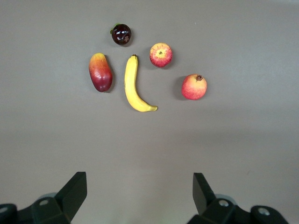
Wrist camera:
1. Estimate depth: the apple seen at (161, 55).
about 52.9 centimeters
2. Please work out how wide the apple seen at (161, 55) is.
about 6.6 centimeters
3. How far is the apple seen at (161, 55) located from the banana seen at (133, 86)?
about 12.8 centimeters
